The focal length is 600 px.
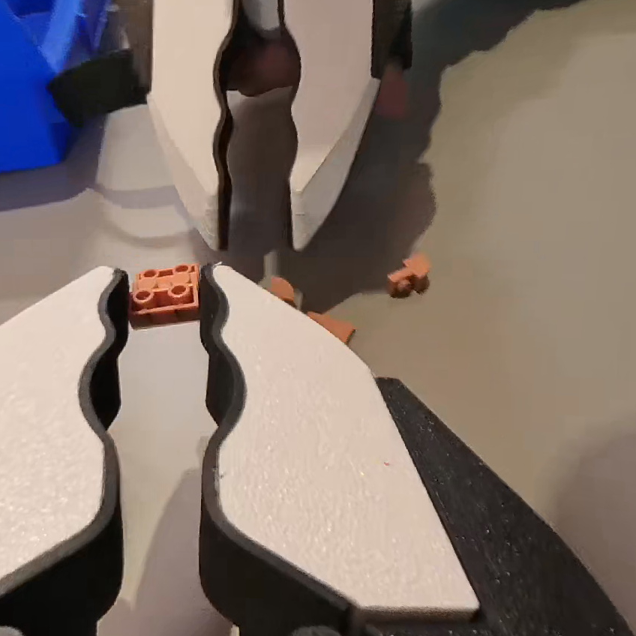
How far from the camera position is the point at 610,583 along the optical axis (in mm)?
168

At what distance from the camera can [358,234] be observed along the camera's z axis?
0.811 ft

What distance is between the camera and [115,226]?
0.837 feet

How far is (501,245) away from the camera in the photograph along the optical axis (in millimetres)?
242

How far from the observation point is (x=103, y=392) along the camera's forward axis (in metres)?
0.095

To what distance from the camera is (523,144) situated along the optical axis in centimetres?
27.7

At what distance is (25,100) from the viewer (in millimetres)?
249

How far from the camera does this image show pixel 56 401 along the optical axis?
0.081 meters

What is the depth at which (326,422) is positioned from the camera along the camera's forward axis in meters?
0.089
